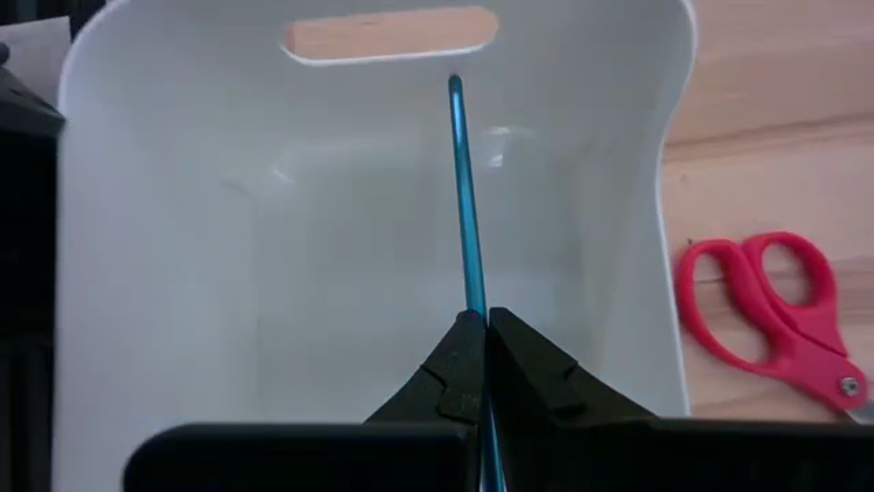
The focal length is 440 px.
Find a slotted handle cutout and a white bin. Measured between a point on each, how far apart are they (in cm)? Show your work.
Slotted handle cutout: pixel (454, 29), depth ≈ 17.9 cm
White bin: pixel (262, 287), depth ≈ 17.0 cm
Difference in the image plane ≈ 12.7 cm
Depth difference = 17.9 - 17.0 = 0.9 cm
Total distance = √(difference in the image plane² + depth difference²) = √(12.7² + 0.9²) = 12.7 cm
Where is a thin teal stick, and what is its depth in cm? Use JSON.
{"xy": [478, 308], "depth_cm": 10.6}
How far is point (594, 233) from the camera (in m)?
0.17
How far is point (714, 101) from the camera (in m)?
0.18
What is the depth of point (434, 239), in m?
0.17
